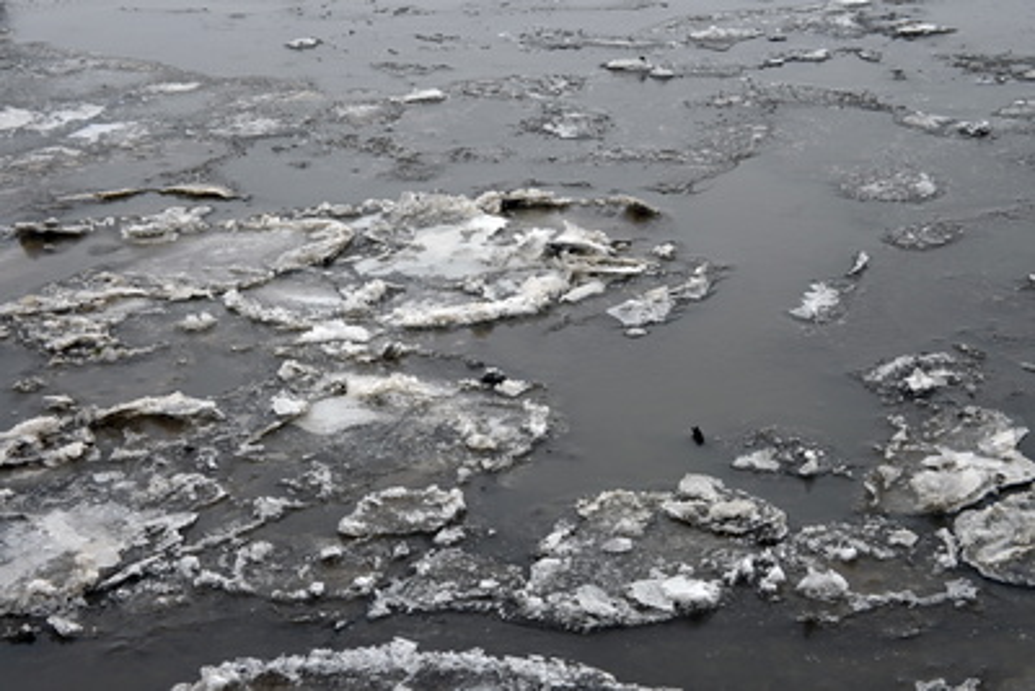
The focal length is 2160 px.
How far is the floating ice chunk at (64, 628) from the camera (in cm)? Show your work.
Edges: (46, 618), (81, 634)
Physical span ≈ 34.9 cm
Span in the image = √((81 − 46)² + (634 − 618)²) = 38 px
Depth = focal length × physical span / span in the image = 2160 × 34.9 / 38 = 1983.8 cm
